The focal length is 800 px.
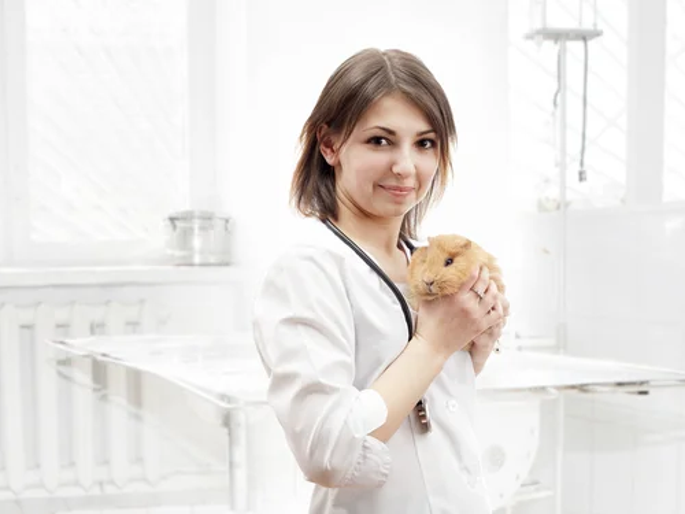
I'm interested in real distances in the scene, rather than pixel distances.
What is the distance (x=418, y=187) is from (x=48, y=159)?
2077mm

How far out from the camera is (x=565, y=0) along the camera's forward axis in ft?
6.52

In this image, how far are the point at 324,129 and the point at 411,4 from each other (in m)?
1.86

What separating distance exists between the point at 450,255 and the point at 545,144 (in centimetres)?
162

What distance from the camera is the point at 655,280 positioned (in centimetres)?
177

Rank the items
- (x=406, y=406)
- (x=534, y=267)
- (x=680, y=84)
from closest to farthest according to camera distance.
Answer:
(x=406, y=406), (x=680, y=84), (x=534, y=267)

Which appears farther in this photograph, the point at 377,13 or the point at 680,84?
the point at 377,13

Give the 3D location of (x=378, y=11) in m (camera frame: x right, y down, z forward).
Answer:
(0.11, -0.74, 2.43)

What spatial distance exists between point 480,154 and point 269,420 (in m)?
1.34

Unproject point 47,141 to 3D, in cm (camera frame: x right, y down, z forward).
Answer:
(-92, -36, 252)

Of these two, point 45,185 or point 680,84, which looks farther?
point 45,185

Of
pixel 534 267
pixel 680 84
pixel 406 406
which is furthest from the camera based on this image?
pixel 534 267

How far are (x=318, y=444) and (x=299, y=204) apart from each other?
0.25 meters

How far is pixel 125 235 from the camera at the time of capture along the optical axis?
2605mm

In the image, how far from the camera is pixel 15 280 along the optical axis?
226 cm

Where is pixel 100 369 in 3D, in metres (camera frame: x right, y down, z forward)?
(-0.67, 0.31, 2.23)

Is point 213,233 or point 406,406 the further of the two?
point 213,233

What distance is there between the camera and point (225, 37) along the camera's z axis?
2537 mm

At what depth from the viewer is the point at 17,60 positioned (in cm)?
247

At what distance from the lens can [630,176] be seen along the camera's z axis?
1.84 meters

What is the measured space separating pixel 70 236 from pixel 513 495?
165 centimetres

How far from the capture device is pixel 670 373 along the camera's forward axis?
1.29 metres

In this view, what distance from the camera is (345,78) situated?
0.71m
